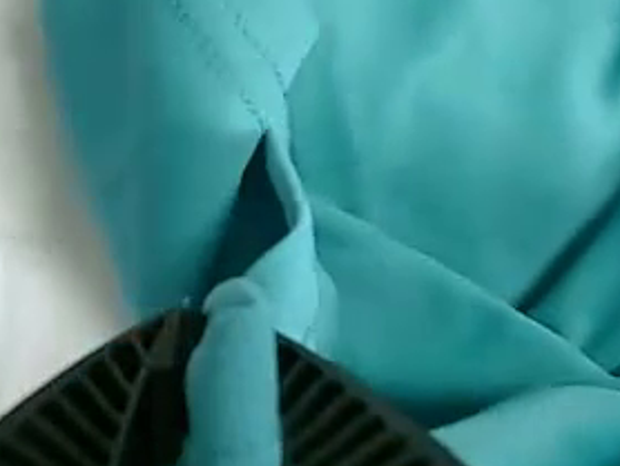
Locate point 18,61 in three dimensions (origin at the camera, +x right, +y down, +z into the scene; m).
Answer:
(-0.061, -0.036, 0.207)

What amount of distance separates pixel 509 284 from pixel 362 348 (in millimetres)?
32

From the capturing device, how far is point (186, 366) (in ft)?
0.391

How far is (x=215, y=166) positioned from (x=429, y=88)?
0.049m

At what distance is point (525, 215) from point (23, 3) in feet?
0.360

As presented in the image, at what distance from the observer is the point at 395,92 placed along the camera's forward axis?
7.72 inches

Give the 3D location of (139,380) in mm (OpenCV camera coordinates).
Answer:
(-19, 17, 114)

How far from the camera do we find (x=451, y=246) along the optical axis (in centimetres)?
20.3

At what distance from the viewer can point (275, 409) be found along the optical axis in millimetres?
110

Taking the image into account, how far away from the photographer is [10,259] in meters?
0.219

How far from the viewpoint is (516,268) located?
204 mm

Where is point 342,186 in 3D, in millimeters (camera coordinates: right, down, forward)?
(6, -9, 201)

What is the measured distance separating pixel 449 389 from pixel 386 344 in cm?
1.5

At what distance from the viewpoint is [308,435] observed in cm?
10.5

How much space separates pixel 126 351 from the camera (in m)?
0.121

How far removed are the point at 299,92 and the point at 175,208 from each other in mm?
38

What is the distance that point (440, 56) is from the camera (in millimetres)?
195

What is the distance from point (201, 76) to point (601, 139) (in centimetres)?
8.0
